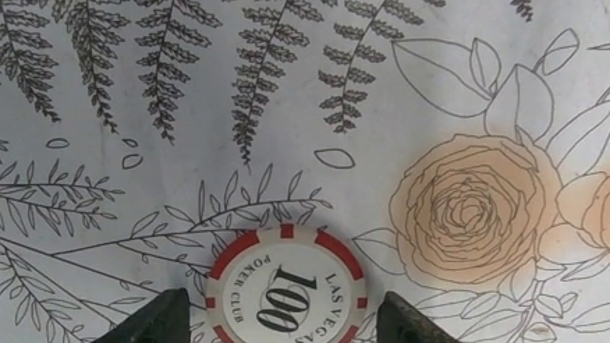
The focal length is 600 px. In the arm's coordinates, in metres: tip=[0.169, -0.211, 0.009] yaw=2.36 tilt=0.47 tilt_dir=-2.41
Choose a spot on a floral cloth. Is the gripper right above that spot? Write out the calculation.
Floral cloth: at (41, 81)
Where the gripper would land: (279, 297)
Offset right in the picture ~ -0.051 m
Offset up in the picture ~ 0.053 m
Picture right, in the arm's axes = (cos(yaw), sin(yaw)) = (cos(2.36), sin(2.36)) = (-0.710, 0.704)
Picture up, in the arm's axes = (-sin(yaw), cos(yaw)) = (-0.704, -0.710)
Move = offset right * picture right + offset up * picture up = -0.051 * (-0.710, 0.704) + 0.053 * (-0.704, -0.710) = (-0.001, -0.074) m
Target = tip + move = (0.169, -0.211) + (-0.001, -0.074) = (0.168, -0.285) m
Length of the move = sqrt((-0.001)**2 + (-0.074)**2) = 0.074 m
Lined up (within 0.02 m)? 0.074 >= 0.02, so no
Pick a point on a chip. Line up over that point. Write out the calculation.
Chip: at (287, 286)
Where the gripper would land: (279, 297)
Offset right in the picture ~ 0.001 m
Offset up in the picture ~ 0.003 m
Picture right, in the arm's axes = (cos(yaw), sin(yaw)) = (cos(2.36), sin(2.36)) = (-0.710, 0.704)
Picture up, in the arm's axes = (-sin(yaw), cos(yaw)) = (-0.704, -0.710)
Move = offset right * picture right + offset up * picture up = 0.001 * (-0.710, 0.704) + 0.003 * (-0.704, -0.710) = (-0.003, -0.001) m
Target = tip + move = (0.169, -0.211) + (-0.003, -0.001) = (0.166, -0.212) m
Length of the move = sqrt((-0.003)**2 + (-0.001)**2) = 0.003 m
Lined up before moving (within 0.02 m)? 0.003 < 0.02, so yes
